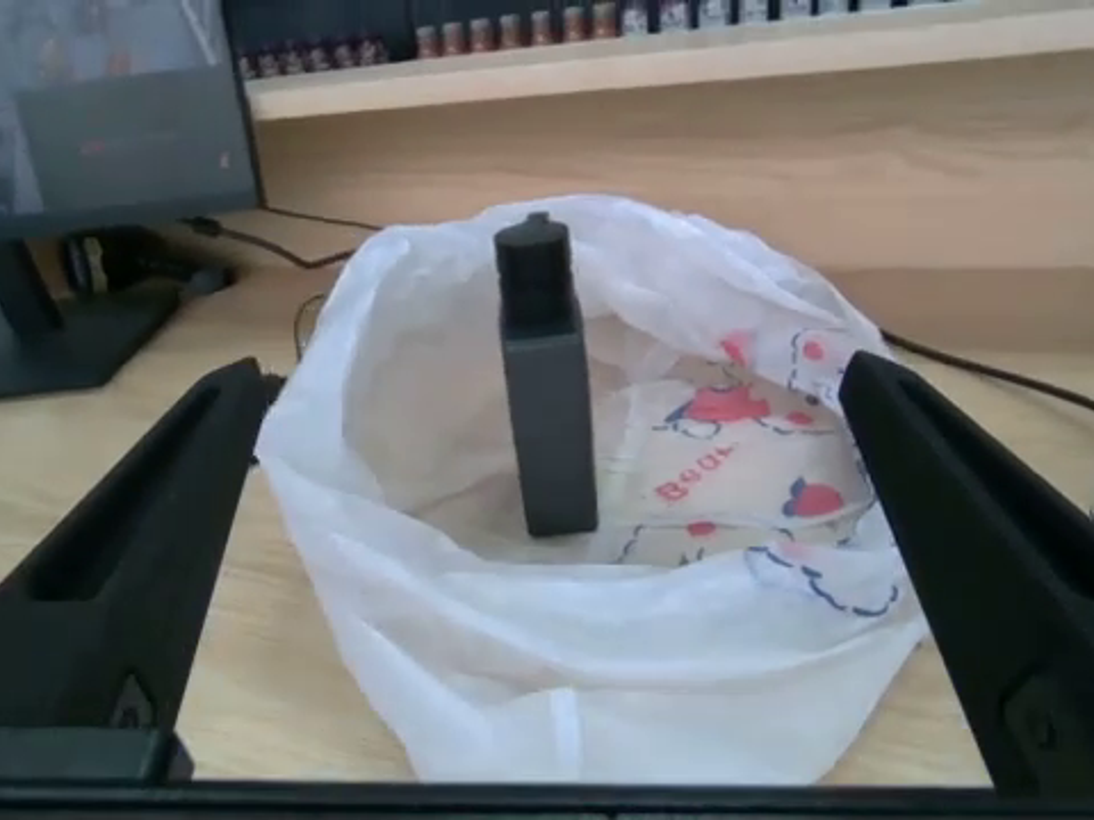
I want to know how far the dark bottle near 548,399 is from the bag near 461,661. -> Looks like 11.4 cm.
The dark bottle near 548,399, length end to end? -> 14.4 cm end to end.
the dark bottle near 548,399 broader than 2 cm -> Yes
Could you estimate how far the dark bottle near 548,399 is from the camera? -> It's 31.2 cm away.
